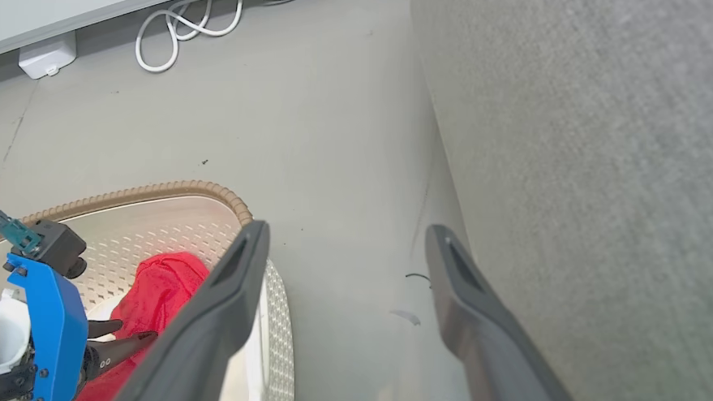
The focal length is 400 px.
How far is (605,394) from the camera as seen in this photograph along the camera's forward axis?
11.6 cm

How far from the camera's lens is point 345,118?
52.6 centimetres

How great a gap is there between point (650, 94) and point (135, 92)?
694 millimetres

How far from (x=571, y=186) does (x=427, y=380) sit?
282mm

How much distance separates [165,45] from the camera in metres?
0.677

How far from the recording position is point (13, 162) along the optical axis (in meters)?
0.599

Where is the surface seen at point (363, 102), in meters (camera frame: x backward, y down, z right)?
(-0.534, -0.130, 0.009)

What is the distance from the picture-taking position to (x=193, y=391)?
0.063 metres

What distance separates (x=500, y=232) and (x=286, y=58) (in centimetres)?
50.1

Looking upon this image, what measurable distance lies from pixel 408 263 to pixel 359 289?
57 millimetres

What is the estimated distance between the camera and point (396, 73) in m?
0.552

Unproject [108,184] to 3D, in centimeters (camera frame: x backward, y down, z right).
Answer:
(-54.0, -2.2, -34.4)

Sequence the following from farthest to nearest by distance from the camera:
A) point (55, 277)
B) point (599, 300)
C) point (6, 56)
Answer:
point (6, 56)
point (55, 277)
point (599, 300)

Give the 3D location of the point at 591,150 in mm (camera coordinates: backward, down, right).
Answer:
(-119, -15, 70)

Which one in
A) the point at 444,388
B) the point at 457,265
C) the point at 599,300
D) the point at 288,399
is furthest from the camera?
the point at 444,388

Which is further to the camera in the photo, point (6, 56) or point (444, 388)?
point (6, 56)

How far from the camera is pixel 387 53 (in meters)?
0.573

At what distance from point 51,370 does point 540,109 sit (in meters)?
0.300

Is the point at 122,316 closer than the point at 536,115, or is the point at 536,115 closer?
the point at 536,115

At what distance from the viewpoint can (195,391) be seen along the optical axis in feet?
0.207

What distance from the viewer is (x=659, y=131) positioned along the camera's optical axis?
100mm

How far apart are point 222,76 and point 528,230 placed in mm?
563

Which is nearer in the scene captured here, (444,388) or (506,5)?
(506,5)
